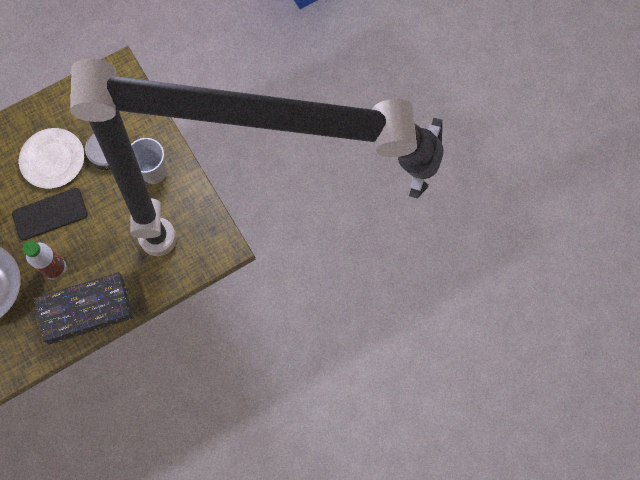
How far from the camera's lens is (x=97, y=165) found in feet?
5.737

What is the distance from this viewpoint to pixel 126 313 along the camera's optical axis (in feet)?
5.393

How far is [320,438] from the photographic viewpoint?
2452 millimetres

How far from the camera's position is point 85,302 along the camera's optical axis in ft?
5.415

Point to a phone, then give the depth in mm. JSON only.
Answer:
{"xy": [49, 214], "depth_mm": 1736}

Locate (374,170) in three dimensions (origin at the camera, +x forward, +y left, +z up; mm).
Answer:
(2705, -180, 229)

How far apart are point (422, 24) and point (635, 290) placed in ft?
3.759

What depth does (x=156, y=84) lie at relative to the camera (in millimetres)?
1095

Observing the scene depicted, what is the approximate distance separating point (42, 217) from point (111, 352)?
2.916 feet

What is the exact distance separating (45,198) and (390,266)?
3.901ft

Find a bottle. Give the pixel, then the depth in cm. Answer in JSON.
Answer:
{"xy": [44, 260], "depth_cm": 159.9}

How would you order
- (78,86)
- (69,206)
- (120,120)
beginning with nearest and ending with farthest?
(78,86) < (120,120) < (69,206)

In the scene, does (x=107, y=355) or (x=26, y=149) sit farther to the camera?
(x=107, y=355)

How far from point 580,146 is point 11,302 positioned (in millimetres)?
1885

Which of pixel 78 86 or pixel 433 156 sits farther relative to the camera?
pixel 433 156

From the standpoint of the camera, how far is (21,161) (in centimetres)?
176.6

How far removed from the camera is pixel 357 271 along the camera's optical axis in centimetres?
260.4

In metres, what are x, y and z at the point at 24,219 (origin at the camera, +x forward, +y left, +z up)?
(1.733, 0.624, 0.043)

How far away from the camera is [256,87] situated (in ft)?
9.172
